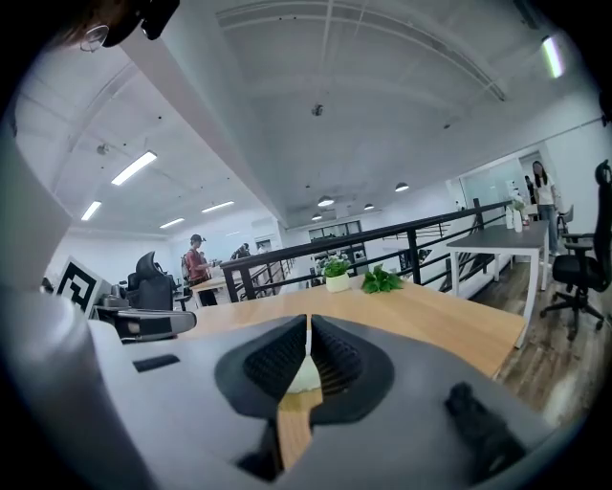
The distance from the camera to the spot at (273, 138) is 106.3 in.
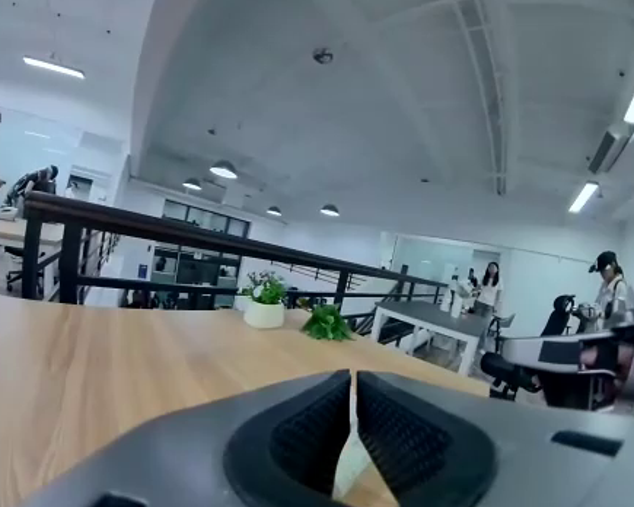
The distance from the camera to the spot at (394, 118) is 122.4 in.
